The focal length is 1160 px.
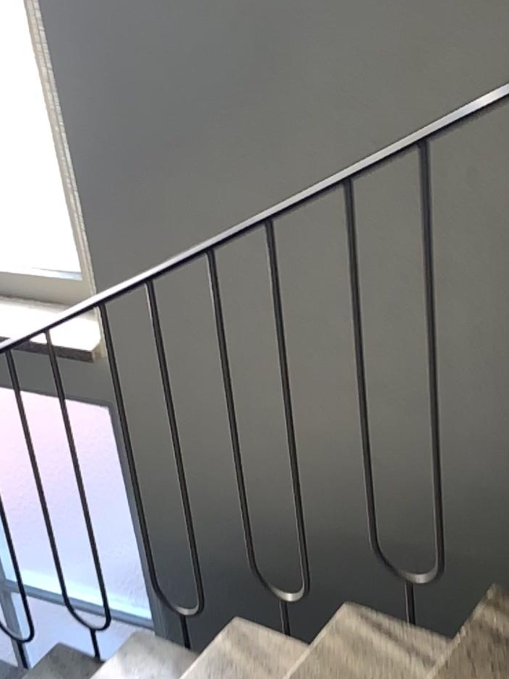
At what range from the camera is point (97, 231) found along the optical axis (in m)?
2.64

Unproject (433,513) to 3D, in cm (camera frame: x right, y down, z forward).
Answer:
(32, 31, 207)

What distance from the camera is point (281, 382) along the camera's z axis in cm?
262

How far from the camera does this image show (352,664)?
2.09 metres

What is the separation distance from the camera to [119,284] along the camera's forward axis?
99.6 inches

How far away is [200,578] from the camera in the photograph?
9.36 ft

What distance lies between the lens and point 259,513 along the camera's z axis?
2736 millimetres

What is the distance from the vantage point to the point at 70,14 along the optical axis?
7.80 ft

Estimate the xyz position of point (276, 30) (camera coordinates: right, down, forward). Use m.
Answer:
(0.04, -0.59, 2.19)

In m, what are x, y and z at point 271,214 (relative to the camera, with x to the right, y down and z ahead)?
(0.03, -0.26, 2.40)

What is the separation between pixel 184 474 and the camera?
2820 millimetres

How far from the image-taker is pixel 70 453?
9.51ft
